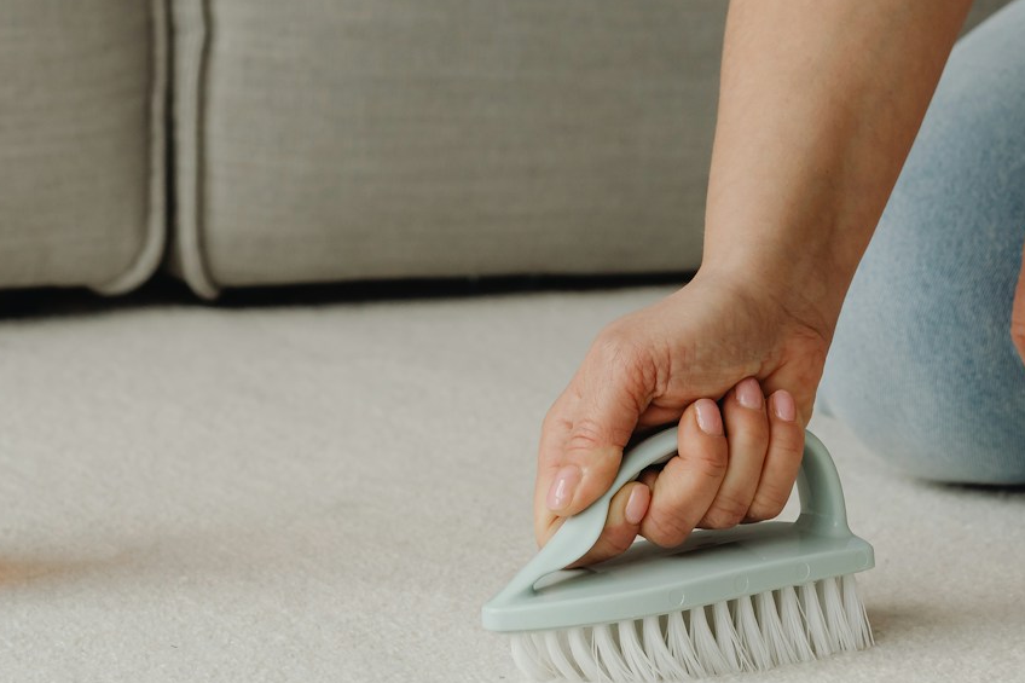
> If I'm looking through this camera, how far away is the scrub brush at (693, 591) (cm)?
Around 110.3 cm
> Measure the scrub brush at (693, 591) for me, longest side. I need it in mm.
Around 135 mm
